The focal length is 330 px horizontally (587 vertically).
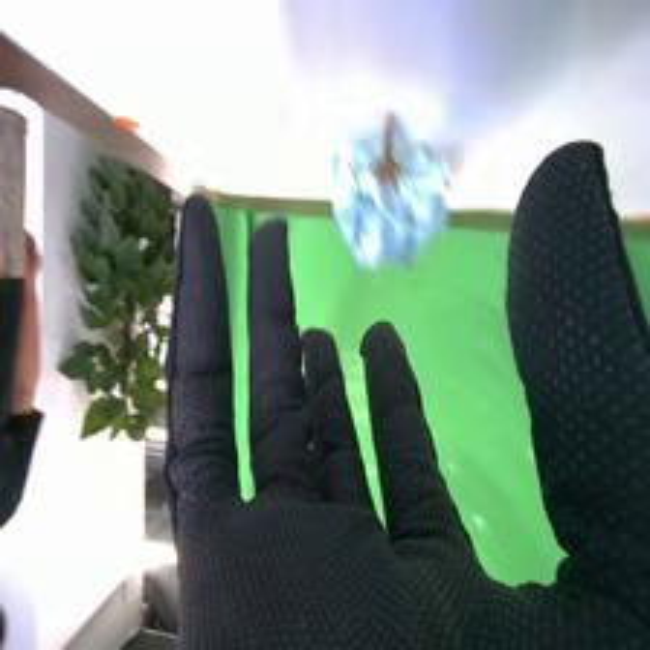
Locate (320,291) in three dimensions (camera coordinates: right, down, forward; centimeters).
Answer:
(-2.7, -6.2, 115.9)

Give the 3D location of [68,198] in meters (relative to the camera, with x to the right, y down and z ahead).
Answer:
(-1.878, -0.504, 2.346)

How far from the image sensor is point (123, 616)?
2860 mm

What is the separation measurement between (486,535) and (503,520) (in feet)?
0.21

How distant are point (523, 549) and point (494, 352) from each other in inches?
15.05

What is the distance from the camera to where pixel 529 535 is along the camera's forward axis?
1.08m

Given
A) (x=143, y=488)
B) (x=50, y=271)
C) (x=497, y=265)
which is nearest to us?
(x=497, y=265)

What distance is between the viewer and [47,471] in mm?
2259

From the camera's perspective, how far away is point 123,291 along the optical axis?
7.884 feet

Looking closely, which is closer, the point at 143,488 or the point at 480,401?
the point at 480,401

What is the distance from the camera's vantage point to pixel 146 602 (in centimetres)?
303.2

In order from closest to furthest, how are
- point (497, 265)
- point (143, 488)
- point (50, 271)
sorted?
point (497, 265) → point (50, 271) → point (143, 488)

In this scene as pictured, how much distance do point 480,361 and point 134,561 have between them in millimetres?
3223

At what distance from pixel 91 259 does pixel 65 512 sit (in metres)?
1.06

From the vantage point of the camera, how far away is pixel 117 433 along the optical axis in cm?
257.6

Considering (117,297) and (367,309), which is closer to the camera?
(367,309)

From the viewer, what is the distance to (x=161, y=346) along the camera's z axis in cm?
268.0

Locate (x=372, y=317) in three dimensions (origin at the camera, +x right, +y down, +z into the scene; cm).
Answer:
(15.5, -1.0, 114.1)

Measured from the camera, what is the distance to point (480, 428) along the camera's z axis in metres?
1.09

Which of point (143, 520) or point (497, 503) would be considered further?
point (143, 520)

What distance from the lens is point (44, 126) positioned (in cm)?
219.3

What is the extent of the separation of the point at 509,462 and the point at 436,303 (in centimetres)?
38.2

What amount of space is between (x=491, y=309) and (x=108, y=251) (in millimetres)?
2499
